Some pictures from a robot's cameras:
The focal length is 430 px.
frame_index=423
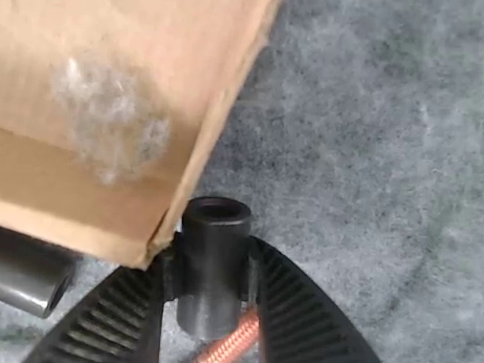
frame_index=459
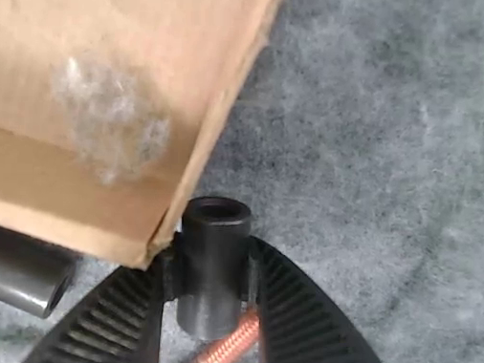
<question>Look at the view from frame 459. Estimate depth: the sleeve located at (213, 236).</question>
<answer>108 millimetres</answer>
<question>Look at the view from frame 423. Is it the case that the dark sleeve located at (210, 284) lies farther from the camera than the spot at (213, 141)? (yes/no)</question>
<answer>yes</answer>
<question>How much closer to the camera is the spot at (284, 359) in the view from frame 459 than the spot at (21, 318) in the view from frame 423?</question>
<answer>58 millimetres</answer>
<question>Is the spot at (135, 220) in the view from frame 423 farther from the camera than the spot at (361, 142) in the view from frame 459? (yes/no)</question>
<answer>no</answer>
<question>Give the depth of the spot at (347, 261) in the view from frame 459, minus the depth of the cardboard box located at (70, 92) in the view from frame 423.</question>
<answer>21 millimetres</answer>
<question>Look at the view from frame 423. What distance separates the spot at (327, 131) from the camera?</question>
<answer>126 millimetres</answer>
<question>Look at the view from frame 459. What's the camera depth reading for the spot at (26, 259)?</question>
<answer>128 millimetres</answer>
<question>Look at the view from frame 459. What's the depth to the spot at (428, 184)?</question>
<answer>128 millimetres</answer>
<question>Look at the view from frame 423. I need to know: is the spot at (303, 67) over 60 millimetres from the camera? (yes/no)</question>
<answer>yes</answer>
